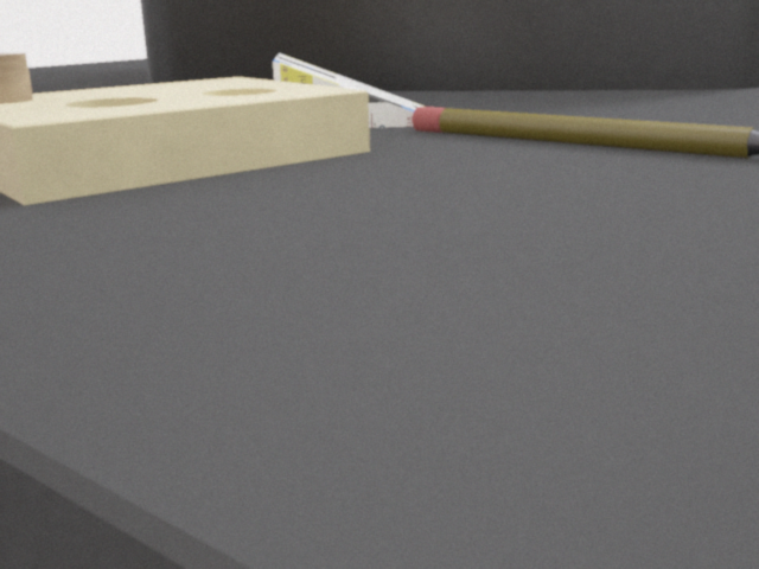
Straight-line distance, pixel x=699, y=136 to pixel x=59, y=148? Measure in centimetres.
19 centimeters
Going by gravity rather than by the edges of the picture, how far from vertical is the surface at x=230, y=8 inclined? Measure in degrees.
0 deg
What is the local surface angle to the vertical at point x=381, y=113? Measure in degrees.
0 deg
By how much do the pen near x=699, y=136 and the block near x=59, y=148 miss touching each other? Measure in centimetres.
4 centimeters
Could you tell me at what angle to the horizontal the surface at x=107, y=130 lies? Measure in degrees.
90 deg
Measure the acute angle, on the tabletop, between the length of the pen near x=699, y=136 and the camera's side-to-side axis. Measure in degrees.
38 deg
